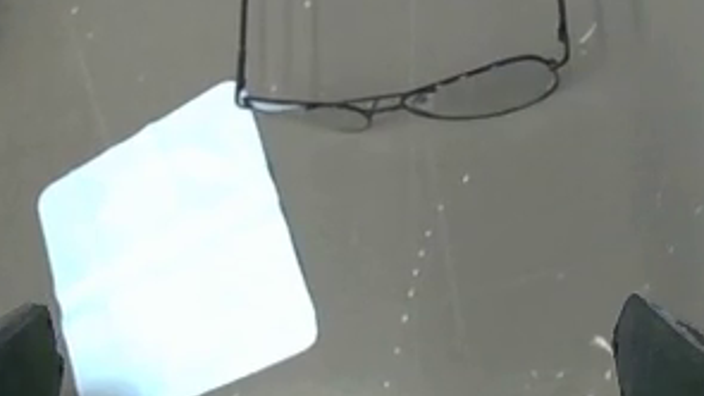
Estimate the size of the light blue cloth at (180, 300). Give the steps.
True size: about 13.4 cm
Opposite edges: (130, 140), (208, 390)
Size in pixels = sqrt((208 - 130)^2 + (390 - 140)^2) = 262 px
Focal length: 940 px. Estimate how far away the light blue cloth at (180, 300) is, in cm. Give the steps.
Distance from the camera = focal length * true size / size in pixels = 940 * 13.4 / 262 = 48.1 cm
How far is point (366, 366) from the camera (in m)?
0.396
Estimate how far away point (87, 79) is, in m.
0.496
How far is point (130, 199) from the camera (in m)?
0.470
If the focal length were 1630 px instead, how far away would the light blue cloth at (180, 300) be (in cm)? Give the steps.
Distance from the camera = focal length * true size / size in pixels = 1630 * 13.4 / 262 = 83.4 cm
